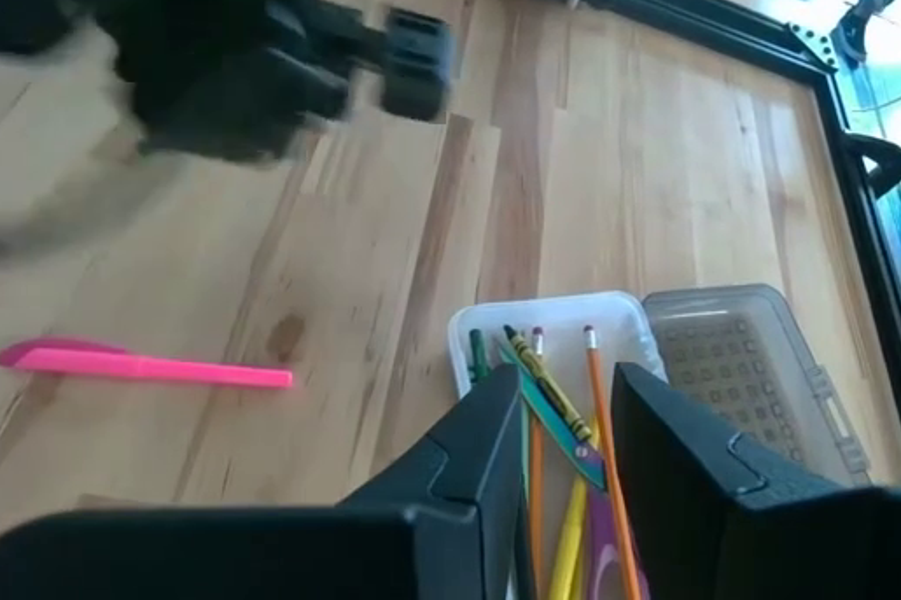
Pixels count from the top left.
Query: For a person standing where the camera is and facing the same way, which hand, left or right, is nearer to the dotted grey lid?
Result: right
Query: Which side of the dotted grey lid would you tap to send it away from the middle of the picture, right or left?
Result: left
